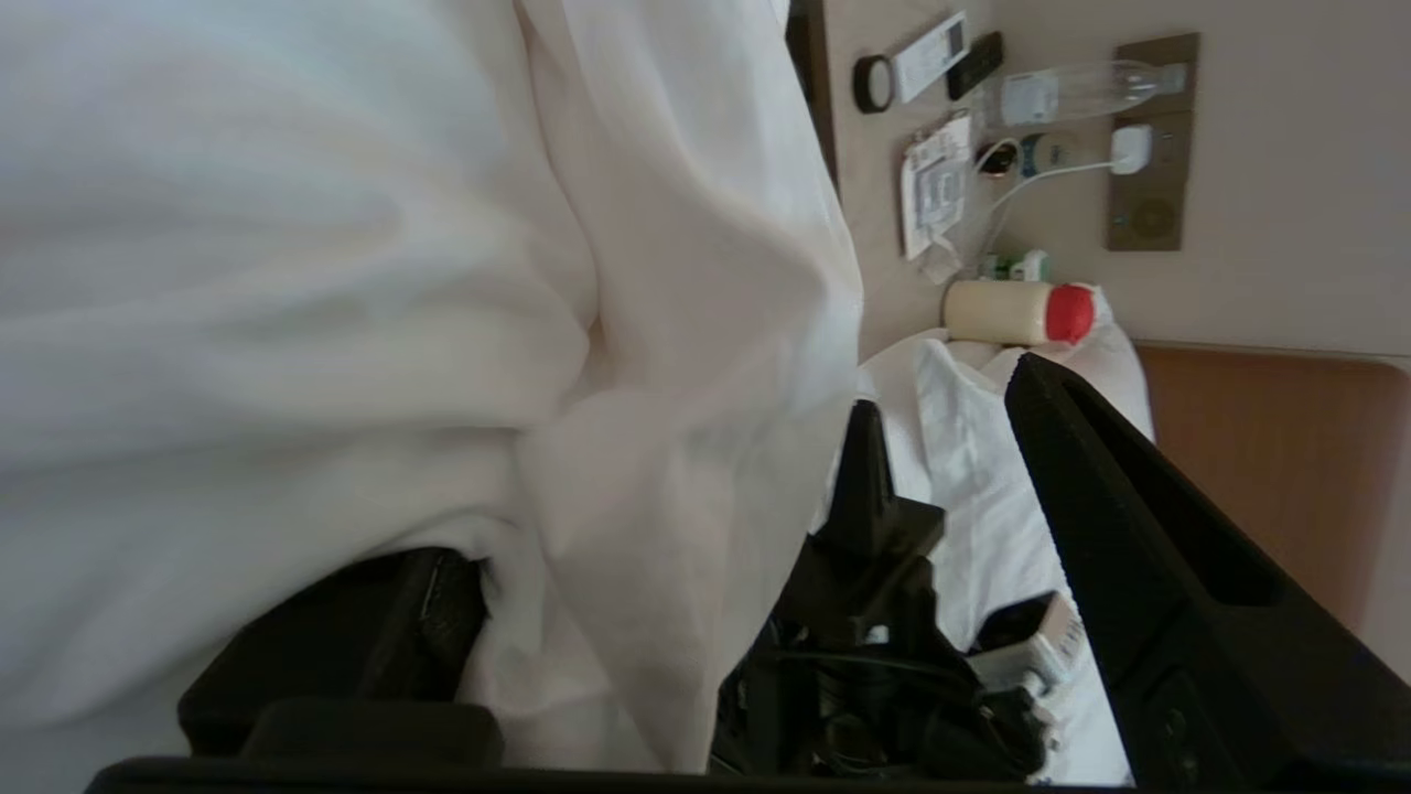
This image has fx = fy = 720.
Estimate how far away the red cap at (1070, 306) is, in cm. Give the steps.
Actual span ≈ 7.2 cm
Edge pixels: (1068, 342), (1072, 284)
Span in pixels = sqrt((1072 - 1068)^2 + (342 - 284)^2) = 58 px
Depth = focal length * actual span / span in pixels = 720 * 7.2 / 58 = 89.4 cm
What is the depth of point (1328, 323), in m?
0.88
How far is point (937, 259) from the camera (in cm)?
93.7
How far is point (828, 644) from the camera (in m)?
0.33
